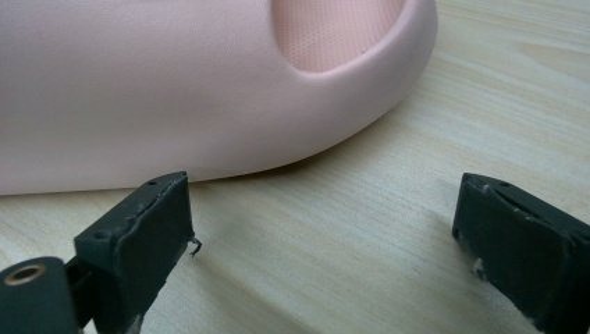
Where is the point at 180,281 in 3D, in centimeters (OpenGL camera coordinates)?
(-4.0, -4.1, -10.6)

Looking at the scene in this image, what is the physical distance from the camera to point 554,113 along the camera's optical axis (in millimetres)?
127

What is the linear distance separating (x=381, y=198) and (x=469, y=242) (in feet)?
0.121

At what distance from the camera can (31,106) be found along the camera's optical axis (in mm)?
90

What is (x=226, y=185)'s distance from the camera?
12.3cm

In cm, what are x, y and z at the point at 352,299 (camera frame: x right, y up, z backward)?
(1.9, -4.4, -9.9)

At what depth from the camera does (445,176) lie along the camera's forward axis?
11.8 cm

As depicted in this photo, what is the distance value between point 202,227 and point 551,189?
0.432 ft

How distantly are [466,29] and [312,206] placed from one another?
124mm

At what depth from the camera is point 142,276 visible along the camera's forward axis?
0.065m

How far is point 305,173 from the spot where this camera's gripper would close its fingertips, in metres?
0.012

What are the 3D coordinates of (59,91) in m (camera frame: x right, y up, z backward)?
(-0.070, 0.023, -0.090)

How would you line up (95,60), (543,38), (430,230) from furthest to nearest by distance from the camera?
(543,38)
(430,230)
(95,60)

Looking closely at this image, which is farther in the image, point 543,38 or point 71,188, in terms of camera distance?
point 543,38

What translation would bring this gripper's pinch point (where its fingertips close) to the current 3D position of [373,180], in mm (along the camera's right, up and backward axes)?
(22, 1, -7)

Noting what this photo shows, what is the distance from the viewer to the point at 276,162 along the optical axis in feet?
0.368

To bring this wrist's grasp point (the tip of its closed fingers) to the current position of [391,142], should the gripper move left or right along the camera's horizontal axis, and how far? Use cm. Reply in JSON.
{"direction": "right", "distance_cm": 3.2}

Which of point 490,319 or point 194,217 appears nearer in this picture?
point 490,319

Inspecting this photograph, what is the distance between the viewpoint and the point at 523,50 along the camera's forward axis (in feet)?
0.474

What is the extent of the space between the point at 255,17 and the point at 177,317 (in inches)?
3.93

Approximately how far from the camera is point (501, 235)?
0.234 feet

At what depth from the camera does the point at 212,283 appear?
0.346 ft

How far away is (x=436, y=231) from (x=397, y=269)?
20mm

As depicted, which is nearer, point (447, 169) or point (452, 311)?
point (452, 311)

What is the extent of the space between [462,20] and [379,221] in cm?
12.2

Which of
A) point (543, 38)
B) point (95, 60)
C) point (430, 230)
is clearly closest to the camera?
point (95, 60)

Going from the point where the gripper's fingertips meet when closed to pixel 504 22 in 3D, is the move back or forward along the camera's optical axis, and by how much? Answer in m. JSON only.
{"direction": "forward", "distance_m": 0.042}
